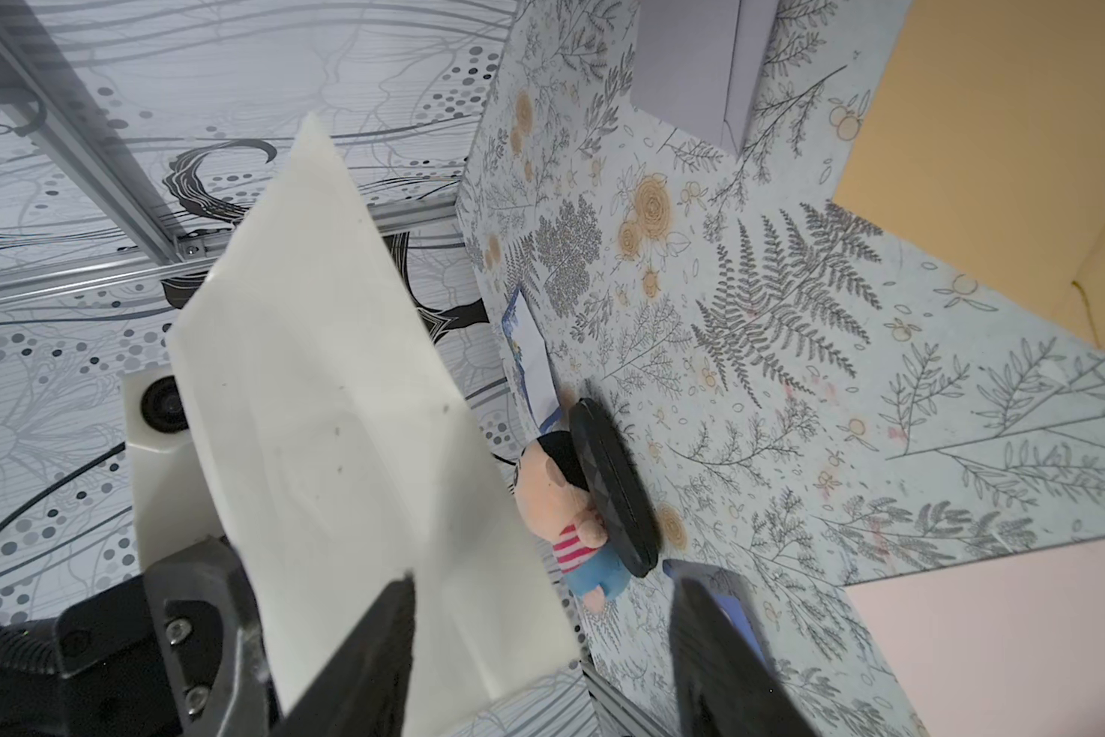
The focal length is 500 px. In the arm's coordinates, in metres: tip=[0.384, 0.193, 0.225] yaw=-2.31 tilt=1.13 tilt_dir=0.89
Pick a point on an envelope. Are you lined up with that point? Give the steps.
Envelope: pixel (328, 399)
Where the gripper would land if lowered vertically: (545, 607)
Error right in the image ≈ -0.059 m
Error up in the image ≈ 0.014 m
Image right, in the arm's axes = (cos(yaw), sin(yaw)) = (cos(-2.31), sin(-2.31)) = (-0.674, -0.739)
Image up, in the arm's axes = (-sin(yaw), cos(yaw)) = (0.739, -0.674)
Move = error right × image right + error up × image up = -0.059 × (-0.674, -0.739) + 0.014 × (0.739, -0.674) = (0.050, 0.034) m
New position = tip + move = (0.384, 0.193) + (0.050, 0.034) = (0.434, 0.227) m
Distance to move = √(0.050² + 0.034²) = 0.060 m
Lined up (within 0.02 m)? 0.060 ≥ 0.02, so no
